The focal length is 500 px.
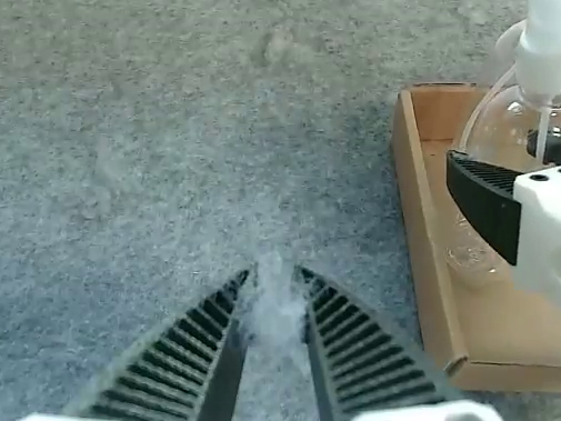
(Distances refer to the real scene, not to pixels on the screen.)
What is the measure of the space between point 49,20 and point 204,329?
34.5 cm

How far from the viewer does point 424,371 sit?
9.1cm

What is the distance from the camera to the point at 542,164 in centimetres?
20.7

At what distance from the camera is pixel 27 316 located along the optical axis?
24.2 centimetres

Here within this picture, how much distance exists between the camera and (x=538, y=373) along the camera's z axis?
204 mm

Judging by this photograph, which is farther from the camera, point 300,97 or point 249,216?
point 300,97

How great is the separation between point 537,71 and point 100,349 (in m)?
0.219

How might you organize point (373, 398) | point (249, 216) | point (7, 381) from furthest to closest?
1. point (249, 216)
2. point (7, 381)
3. point (373, 398)

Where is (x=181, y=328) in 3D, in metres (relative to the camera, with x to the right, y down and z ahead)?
(-0.021, 0.025, 0.107)

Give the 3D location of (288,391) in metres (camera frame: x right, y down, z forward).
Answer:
(0.003, 0.081, 0.224)

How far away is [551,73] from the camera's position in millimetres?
189

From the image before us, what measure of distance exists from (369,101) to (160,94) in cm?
13.7

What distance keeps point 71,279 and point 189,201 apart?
0.073 m

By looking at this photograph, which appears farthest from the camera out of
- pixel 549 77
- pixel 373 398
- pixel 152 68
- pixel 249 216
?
pixel 152 68

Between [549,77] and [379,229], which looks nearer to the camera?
[549,77]

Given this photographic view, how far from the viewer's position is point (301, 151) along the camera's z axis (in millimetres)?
303

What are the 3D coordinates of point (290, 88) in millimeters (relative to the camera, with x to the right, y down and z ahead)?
(7, -81, 334)

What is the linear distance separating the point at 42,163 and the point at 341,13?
0.238 m

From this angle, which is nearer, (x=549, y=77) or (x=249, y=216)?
(x=549, y=77)

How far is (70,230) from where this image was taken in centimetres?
26.9

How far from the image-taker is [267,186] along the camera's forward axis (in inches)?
11.33

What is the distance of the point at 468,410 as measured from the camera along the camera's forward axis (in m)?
0.080

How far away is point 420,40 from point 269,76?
0.115 meters
